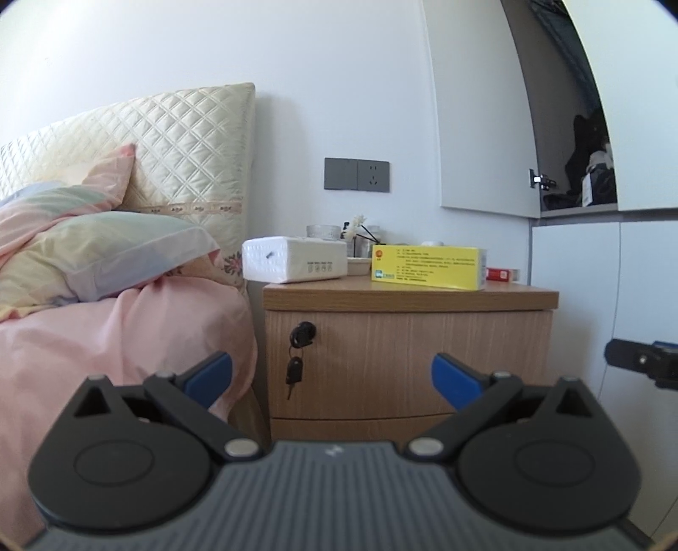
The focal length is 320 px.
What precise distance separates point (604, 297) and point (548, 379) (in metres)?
0.310

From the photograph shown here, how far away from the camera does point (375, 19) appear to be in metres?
0.729

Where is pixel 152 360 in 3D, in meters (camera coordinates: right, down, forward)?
(-0.163, 0.069, 0.236)

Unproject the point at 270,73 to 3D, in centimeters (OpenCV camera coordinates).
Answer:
(-18.8, -59.0, 73.1)

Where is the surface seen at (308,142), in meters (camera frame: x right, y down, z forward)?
(-0.076, -0.366, 0.767)

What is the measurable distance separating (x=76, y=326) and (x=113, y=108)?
2.505 ft

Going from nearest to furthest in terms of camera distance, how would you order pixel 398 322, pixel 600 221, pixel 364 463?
pixel 364 463
pixel 398 322
pixel 600 221

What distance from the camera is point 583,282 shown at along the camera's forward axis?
61.7 centimetres

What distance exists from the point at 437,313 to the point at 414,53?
0.840 meters

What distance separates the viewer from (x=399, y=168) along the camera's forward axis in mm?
795

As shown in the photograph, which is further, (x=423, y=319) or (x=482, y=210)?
(x=482, y=210)

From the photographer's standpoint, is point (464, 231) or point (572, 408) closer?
point (572, 408)

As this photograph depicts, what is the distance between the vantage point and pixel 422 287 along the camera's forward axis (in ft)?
1.245

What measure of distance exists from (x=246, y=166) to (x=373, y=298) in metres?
0.504

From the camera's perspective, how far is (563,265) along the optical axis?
0.692 metres

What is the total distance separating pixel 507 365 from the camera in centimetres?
37.9

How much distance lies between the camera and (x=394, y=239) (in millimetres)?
815

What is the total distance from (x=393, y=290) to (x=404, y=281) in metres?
0.074

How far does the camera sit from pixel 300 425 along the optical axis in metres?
0.373

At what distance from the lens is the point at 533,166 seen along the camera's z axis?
0.794m

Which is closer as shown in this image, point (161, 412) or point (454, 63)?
point (161, 412)

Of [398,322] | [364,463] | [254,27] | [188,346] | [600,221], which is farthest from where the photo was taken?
[254,27]

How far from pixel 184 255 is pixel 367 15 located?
91.8cm
